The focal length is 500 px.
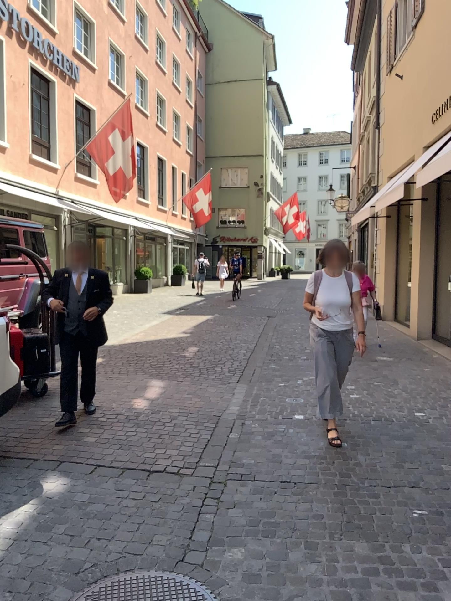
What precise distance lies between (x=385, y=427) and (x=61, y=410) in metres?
2.94

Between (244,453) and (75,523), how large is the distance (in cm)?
150

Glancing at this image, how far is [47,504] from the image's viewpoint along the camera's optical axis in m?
3.10

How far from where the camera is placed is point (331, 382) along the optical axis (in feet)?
14.7

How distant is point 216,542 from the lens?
2.76m

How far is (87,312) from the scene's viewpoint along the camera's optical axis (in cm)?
462

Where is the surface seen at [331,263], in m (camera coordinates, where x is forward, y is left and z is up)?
(4.36, -0.91, 0.31)

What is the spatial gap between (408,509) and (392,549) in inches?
18.6

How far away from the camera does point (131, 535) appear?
280 centimetres

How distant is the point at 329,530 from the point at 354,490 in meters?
0.55

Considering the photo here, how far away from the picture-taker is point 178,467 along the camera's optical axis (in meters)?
3.71

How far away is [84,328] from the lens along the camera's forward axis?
15.3 feet

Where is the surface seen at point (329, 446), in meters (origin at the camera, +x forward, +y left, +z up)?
(4.11, -0.84, -1.21)

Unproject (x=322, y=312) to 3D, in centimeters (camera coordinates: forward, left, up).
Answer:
(441, -84, -12)

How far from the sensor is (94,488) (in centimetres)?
333

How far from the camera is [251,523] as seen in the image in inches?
116
